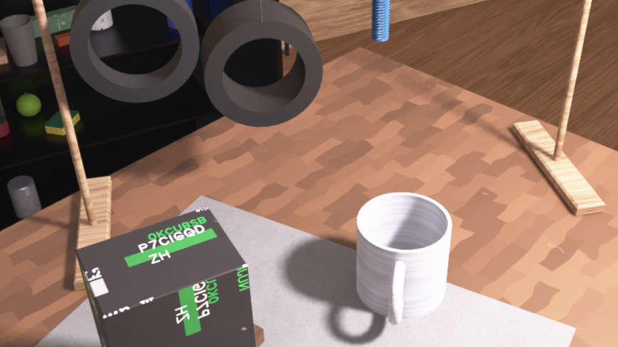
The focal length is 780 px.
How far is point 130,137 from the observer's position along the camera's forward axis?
8.311ft

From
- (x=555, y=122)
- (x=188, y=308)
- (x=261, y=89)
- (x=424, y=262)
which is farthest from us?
(x=555, y=122)

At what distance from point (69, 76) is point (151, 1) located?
5.963 ft

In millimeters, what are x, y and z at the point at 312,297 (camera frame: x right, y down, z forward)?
(3, 110, 689)

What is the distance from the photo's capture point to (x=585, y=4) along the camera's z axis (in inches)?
28.36

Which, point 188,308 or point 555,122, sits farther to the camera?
point 555,122

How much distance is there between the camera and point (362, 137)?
0.89 meters

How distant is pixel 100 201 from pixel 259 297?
0.699ft

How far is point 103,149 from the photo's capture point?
2515 millimetres

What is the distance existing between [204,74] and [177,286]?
0.882 ft

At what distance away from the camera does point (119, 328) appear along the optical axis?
46.7 centimetres

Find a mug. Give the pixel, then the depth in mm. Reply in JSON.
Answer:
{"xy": [397, 267], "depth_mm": 618}

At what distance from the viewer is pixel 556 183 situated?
0.80m

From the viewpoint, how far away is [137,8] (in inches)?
89.67

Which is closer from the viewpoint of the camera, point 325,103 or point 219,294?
point 219,294

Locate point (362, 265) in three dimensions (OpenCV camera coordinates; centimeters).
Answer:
(4.5, 7.8, 65.8)

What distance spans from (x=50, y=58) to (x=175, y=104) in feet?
5.49

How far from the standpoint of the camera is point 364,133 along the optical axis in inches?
35.49
